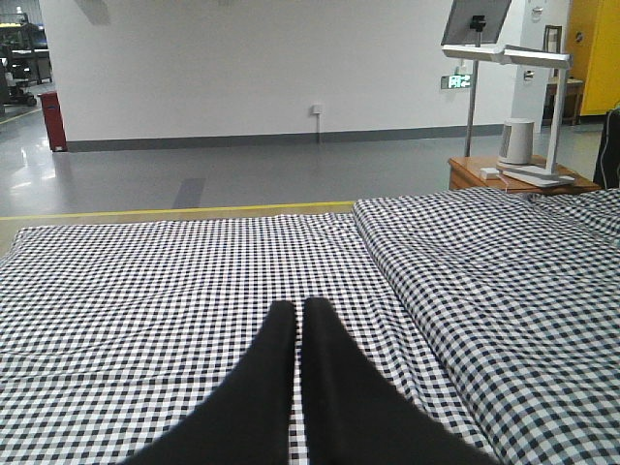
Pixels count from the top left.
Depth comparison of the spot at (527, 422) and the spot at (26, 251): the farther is the spot at (26, 251).
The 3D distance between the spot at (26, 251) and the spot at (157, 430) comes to 84cm.
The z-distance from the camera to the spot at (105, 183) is 375cm.
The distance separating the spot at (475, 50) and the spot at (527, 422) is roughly 133cm.
